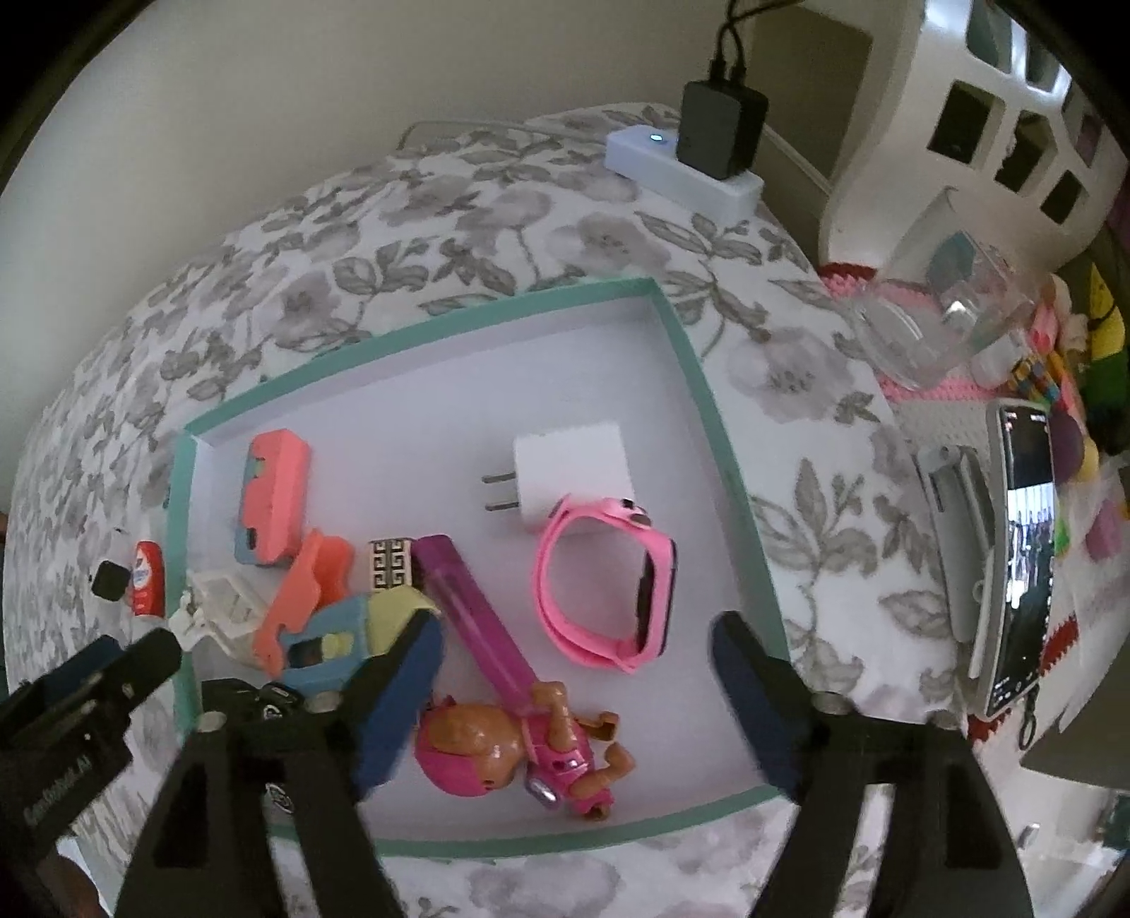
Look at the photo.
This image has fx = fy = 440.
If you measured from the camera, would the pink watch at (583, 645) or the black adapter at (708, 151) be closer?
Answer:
The pink watch sits closer.
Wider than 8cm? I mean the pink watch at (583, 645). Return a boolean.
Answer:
False
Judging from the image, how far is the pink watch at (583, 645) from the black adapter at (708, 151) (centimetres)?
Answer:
Looks like 29.1cm.
